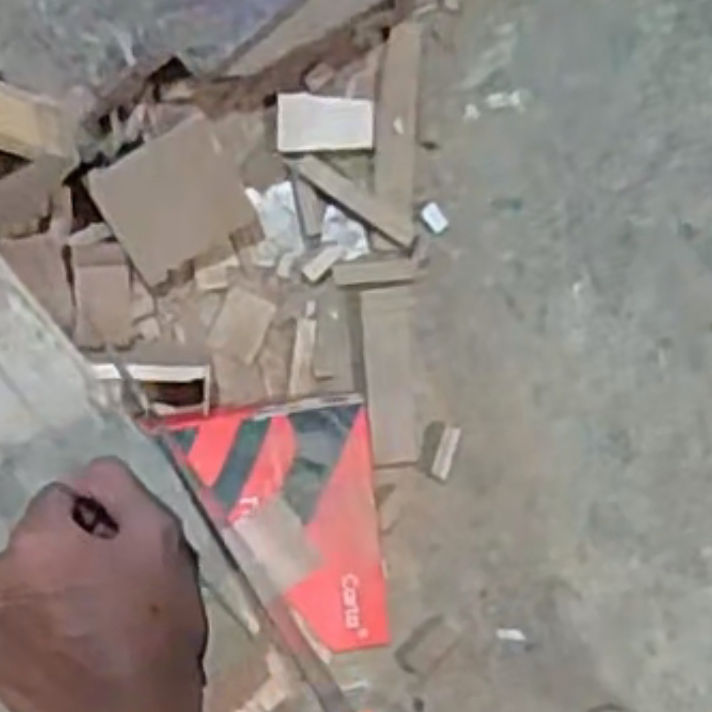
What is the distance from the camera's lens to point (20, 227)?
3.905ft

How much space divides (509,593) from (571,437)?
0.589 ft

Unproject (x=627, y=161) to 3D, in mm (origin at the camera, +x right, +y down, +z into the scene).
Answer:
(280, -197, 1264)

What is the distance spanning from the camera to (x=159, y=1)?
1150 millimetres

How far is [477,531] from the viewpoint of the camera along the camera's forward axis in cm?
126.5

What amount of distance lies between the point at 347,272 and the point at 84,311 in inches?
10.48

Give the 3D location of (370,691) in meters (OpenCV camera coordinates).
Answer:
(0.016, 0.353, 1.245)

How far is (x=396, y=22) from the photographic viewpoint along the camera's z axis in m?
1.248

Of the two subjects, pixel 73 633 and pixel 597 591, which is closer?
pixel 73 633

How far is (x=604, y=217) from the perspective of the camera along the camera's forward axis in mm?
1258

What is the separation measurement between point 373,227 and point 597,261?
0.765 ft

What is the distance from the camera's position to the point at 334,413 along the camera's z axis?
1.229 metres

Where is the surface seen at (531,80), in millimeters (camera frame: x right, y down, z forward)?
(179, -276, 1260)

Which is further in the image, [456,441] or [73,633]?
[456,441]

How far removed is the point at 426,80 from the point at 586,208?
207 millimetres

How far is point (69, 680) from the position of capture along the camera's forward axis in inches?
18.49

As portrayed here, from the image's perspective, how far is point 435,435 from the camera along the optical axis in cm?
125.0

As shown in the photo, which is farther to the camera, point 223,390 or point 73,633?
point 223,390

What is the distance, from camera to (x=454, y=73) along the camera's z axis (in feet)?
4.128

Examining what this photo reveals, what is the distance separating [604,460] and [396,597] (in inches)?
10.32

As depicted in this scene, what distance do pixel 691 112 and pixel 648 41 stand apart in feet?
0.272
